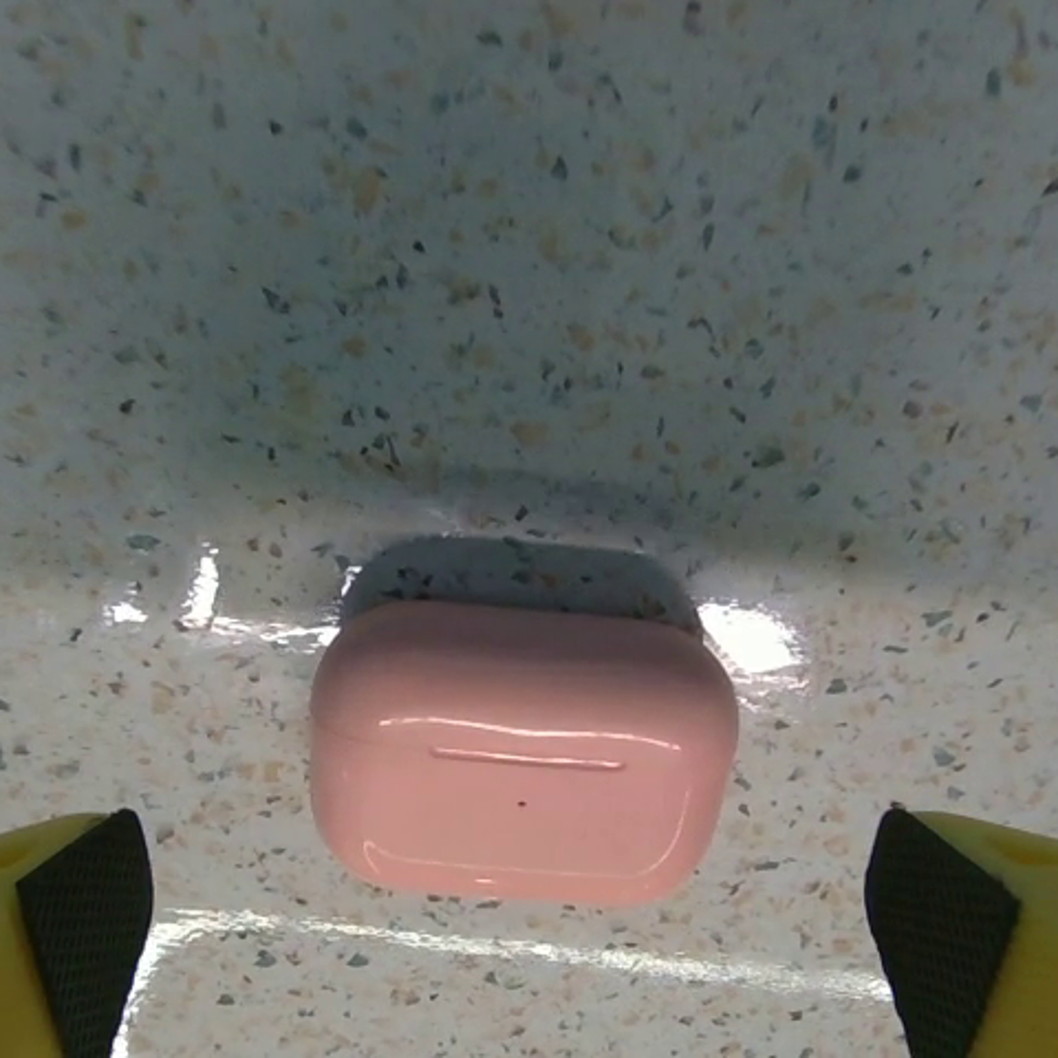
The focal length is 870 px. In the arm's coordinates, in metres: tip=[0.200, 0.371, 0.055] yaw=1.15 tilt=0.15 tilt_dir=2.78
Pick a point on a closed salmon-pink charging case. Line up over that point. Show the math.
Closed salmon-pink charging case: pixel (525, 750)
Going straight down, the gripper lands at: (507, 744)
Gap right in the image ≈ 0.002 m
Gap up in the image ≈ -0.001 m
Image right, in the arm's axes = (cos(yaw), sin(yaw)) = (cos(1.15), sin(1.15)) = (0.408, 0.913)
Image up, in the arm's axes = (-sin(yaw), cos(yaw)) = (-0.913, 0.408)
Move = gap right × image right + gap up × image up = 0.002 × (0.408, 0.913) + (-0.001) × (-0.913, 0.408) = (0.002, 0.001) m
Target = tip + move = (0.200, 0.371) + (0.002, 0.001) = (0.202, 0.372) m
Length of the move = √(0.002² + 0.001²) = 0.002 m
Lined up before the move (within 0.02 m)? 0.002 < 0.02, so yes
